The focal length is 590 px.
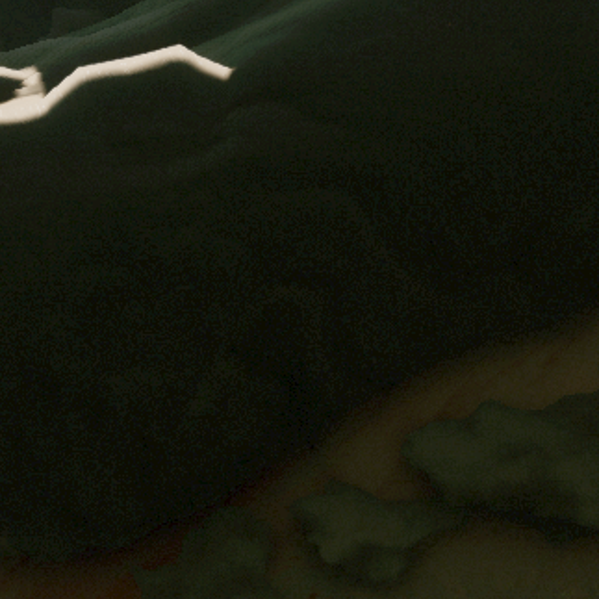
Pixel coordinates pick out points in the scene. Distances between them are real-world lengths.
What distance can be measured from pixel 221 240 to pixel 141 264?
4.01 ft

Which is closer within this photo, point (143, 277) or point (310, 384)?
point (143, 277)

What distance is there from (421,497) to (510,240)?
4.00 m

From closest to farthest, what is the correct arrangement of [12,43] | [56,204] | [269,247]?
[56,204]
[269,247]
[12,43]

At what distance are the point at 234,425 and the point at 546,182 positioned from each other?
5900 millimetres

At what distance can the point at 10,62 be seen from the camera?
434 inches

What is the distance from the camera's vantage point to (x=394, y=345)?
10.4 metres

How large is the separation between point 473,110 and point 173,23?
19.1 ft

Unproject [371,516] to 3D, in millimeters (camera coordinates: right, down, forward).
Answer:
(983, 3167, 9810)

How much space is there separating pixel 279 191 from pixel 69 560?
23.5ft

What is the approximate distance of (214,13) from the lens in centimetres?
1031

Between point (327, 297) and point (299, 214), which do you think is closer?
point (299, 214)

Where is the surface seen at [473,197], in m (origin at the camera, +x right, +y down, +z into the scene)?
(2.39, -1.49, 8.76)

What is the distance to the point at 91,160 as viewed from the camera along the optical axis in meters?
7.09

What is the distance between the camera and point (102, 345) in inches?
333

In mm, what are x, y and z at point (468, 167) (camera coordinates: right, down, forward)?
(2278, -1866, 8529)

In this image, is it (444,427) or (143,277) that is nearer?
(143,277)

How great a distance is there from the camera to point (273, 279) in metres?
9.92

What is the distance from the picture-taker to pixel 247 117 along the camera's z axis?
7.61 m

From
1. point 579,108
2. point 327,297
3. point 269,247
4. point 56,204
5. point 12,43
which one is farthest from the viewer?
point 12,43

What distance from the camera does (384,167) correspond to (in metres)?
8.63

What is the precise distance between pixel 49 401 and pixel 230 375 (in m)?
2.83

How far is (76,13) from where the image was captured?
63.3 ft
